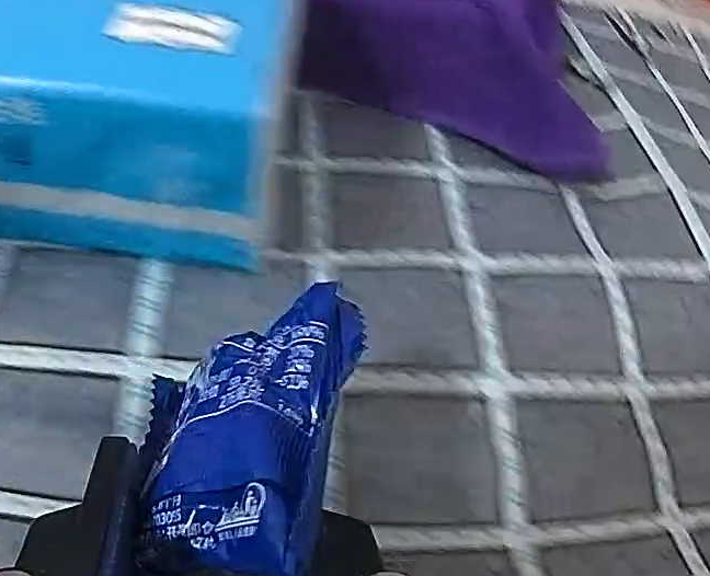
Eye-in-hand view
What depth would a depth sensor at the camera report for the spot at (407, 245)?
18.9 centimetres
Quick one: depth of the spot at (133, 287)?
16.2 centimetres
Please identify which of the spot at (321, 363) and the spot at (503, 530) is nearest the camera.
the spot at (321, 363)
Depth reading at the spot at (285, 147)?
20.9 centimetres
